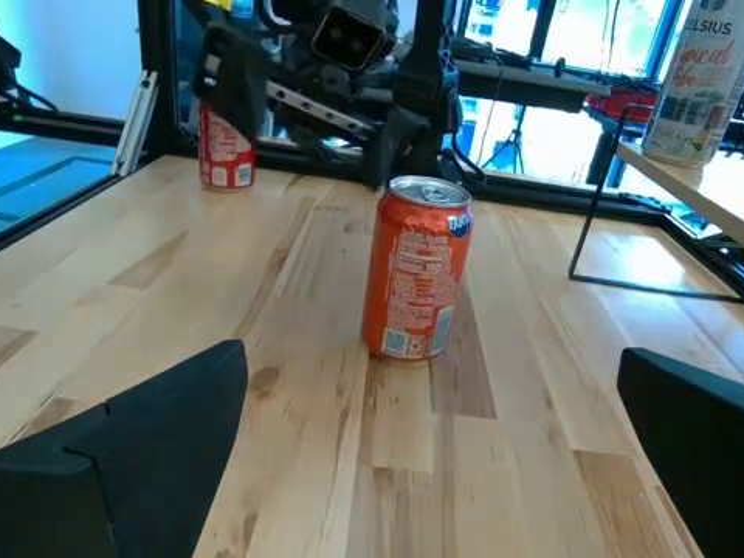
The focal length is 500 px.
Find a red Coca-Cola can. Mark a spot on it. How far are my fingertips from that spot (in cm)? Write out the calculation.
Where the fingertips would meet: pixel (445, 364), depth ≈ 10.9 cm
Red Coca-Cola can: pixel (227, 154), depth ≈ 58.2 cm
Forward = object depth − fingertip depth = 58.2 − 10.9 = 47.3 cm
Right of the fingertips ≈ -20.8 cm
Down from the fingertips ≈ -16.4 cm
Straight-line distance = √(forward² + right² + down²) = √(47.3² + (-20.8)² + (-16.4)²) = 54.2 cm
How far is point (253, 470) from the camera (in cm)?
26.6
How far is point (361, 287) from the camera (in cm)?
45.7
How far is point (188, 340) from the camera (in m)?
0.35
